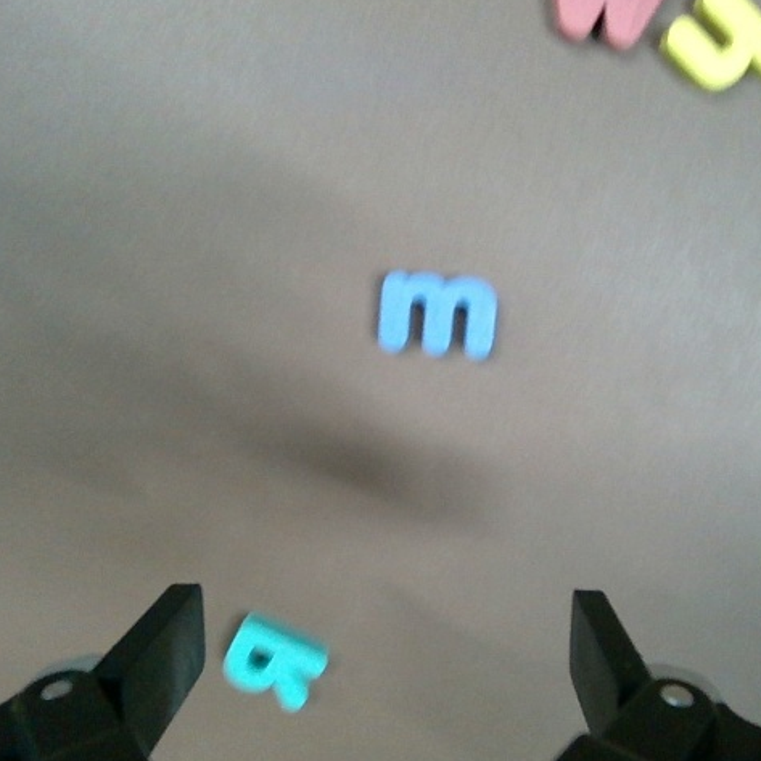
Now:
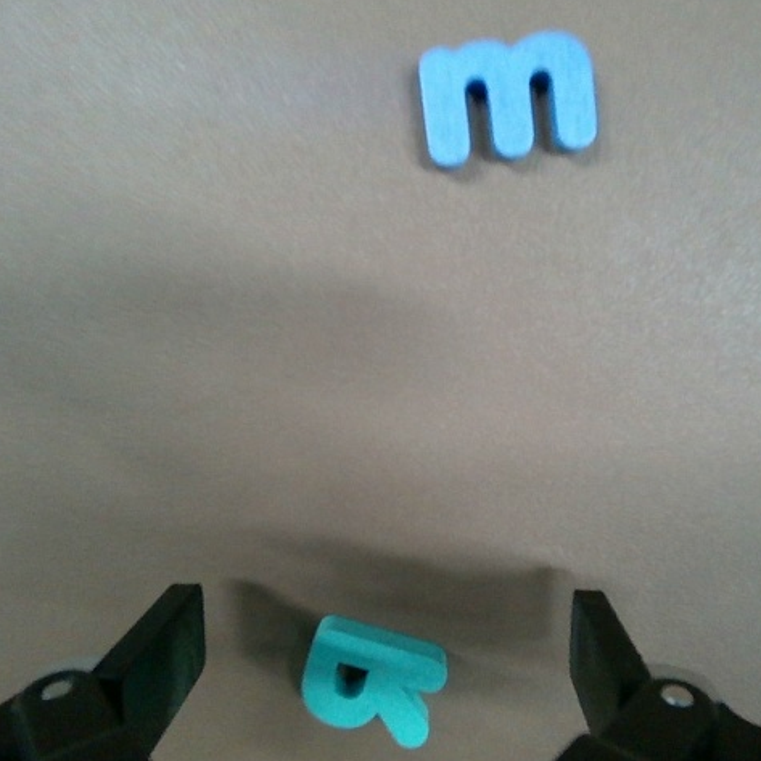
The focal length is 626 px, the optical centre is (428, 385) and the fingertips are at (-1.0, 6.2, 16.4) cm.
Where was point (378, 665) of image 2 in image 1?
[280, 652]
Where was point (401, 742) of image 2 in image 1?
[285, 704]
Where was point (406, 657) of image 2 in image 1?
[300, 649]
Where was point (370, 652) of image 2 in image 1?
[277, 643]
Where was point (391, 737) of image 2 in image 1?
[278, 701]
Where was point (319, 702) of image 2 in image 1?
[234, 672]
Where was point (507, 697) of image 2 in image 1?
[365, 680]
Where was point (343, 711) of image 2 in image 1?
[249, 681]
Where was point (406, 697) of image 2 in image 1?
[295, 675]
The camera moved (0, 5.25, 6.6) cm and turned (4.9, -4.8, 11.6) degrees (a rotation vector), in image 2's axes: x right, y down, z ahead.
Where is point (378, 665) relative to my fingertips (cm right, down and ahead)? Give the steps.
Match in image 1: (280, 652)
Lens distortion: small
Corrected for the turn = (280, 652) rotated by (-4.9, 4.8, -11.6) degrees = (392, 734)
Disparity in y = 734 - 665 = 69 px
Pixels from centre = 734 - 385 = 349 px
Depth = (focal length × move down - pixels from centre × move ahead) / disparity = (626 × 5.25 - 349 × 6.6) / 69 = (3286.5 - 2303.4) / 69 = 983.1 / 69 = 14.2 cm
Right of the camera = (x - centre x) × depth / focal length = (378 - 428) × 14.2 / 626 = -1.1 cm
Down from the camera = (y - centre y) × depth / focal length = (665 - 385) × 14.2 / 626 = 6.4 cm
From the fingertips = (right, down, depth) - fingertips = (-1.1, 6.4, 14.2) - (-1.0, 6.2, 16.4) = (-0.1, 0.2, -2.2) cm
Is that point where the fingertips would close? yes
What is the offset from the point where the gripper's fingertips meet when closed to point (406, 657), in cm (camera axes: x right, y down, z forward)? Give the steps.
Match in image 1: (300, 649)
Lens distortion: small
Corrected for the turn = (300, 649) rotated by (-4.9, 4.8, -11.6) degrees = (412, 727)
Disparity in y = 727 - 657 = 70 px
Pixels from centre = 727 - 385 = 342 px
Depth = (focal length × move down - pixels from centre × move ahead) / disparity = (626 × 5.25 - 342 × 6.6) / 70 = (3286.5 - 2257.2) / 70 = 1029.3 / 70 = 14.7 cm
Right of the camera = (x - centre x) × depth / focal length = (406 - 428) × 14.7 / 626 = -0.5 cm
Down from the camera = (y - centre y) × depth / focal length = (657 - 385) × 14.7 / 626 = 6.4 cm
From the fingertips = (right, down, depth) - fingertips = (-0.5, 6.4, 14.7) - (-1.0, 6.2, 16.4) = (0.5, 0.2, -1.7) cm
Is that point where the fingertips would close? yes
